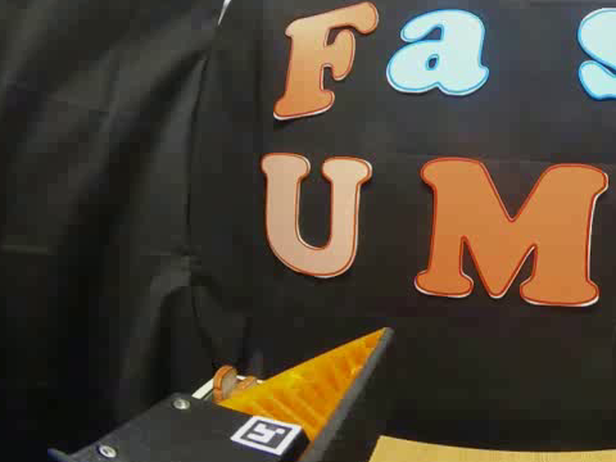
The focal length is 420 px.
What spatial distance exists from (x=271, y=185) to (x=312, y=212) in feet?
0.435

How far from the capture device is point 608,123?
0.554 m

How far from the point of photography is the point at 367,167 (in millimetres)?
832

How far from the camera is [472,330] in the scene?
0.751 meters

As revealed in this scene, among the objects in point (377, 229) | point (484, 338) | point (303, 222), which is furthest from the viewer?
point (303, 222)

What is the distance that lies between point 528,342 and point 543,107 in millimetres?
510

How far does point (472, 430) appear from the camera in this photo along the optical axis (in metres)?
0.785

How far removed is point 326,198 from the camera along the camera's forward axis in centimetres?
90.0

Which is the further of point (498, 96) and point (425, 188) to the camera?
point (425, 188)

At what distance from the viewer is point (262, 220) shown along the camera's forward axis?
1.021 meters

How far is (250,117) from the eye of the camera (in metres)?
1.013

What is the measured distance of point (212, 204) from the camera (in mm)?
1106

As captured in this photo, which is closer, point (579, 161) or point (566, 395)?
point (579, 161)

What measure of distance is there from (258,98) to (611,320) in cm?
95.1

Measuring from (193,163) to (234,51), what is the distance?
1.143 feet

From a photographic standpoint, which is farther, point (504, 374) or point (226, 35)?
point (226, 35)

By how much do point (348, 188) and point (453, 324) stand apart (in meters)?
0.373

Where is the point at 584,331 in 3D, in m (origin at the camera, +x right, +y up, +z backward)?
(0.471, -0.235, -0.630)

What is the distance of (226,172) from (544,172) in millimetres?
760

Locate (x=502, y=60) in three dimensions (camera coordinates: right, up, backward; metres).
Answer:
(0.338, 0.360, -0.650)

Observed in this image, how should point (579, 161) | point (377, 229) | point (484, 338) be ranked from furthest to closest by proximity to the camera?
point (377, 229) > point (484, 338) > point (579, 161)

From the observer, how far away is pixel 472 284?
0.737m

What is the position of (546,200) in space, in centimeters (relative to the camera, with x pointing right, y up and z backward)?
(40.4, 5.3, -63.5)
